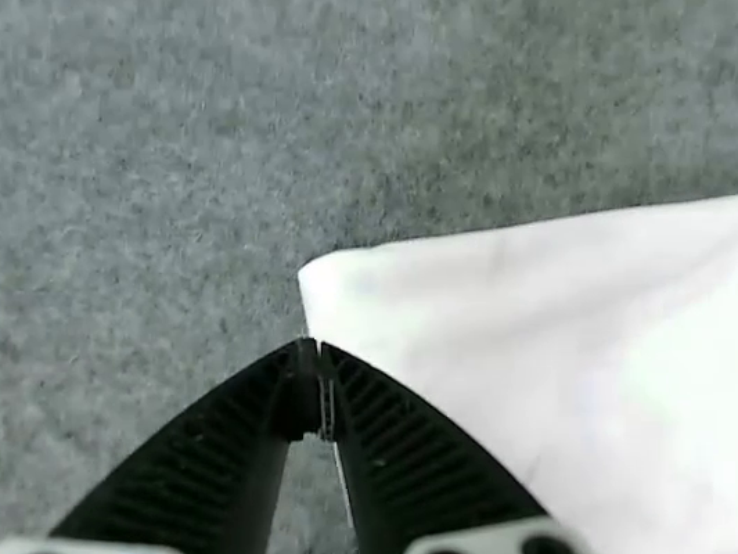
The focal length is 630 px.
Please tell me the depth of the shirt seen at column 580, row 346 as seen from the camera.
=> 214 mm
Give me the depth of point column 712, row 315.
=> 220 mm
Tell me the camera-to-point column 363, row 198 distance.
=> 206 mm
